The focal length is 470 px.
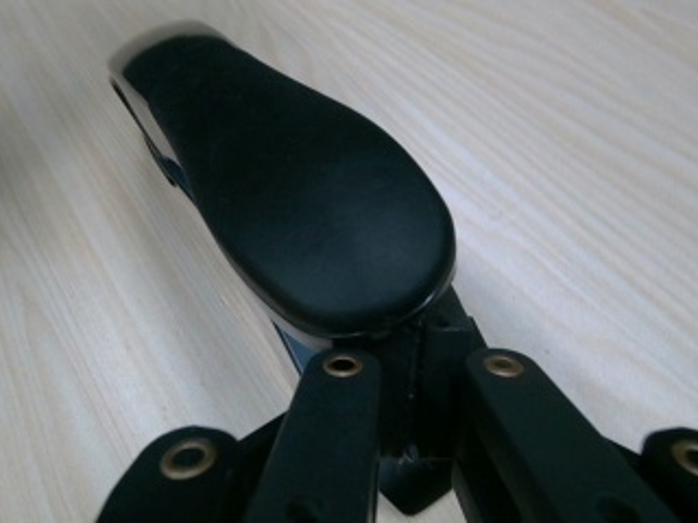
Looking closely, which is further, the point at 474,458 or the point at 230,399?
the point at 230,399

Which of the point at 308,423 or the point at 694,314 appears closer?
the point at 308,423

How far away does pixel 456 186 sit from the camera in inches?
9.17

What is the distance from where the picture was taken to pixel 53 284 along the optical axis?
23.3cm

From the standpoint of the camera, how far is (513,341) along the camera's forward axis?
20.0cm

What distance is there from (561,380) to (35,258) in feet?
0.837

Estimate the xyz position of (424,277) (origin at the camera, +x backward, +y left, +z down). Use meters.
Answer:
(-0.091, -0.014, 0.003)

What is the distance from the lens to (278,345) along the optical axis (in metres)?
0.209

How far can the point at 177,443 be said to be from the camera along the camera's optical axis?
2.41 inches

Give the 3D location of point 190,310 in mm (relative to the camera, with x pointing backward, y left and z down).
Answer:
(-220, 73, 23)

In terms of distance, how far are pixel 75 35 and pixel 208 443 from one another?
1.107ft

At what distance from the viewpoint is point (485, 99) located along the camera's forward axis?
252 millimetres

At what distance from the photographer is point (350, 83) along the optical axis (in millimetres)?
266

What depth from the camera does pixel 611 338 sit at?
196 millimetres

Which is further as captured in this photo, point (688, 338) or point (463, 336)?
point (688, 338)

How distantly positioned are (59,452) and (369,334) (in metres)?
0.182

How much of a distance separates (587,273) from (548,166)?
5.8 cm
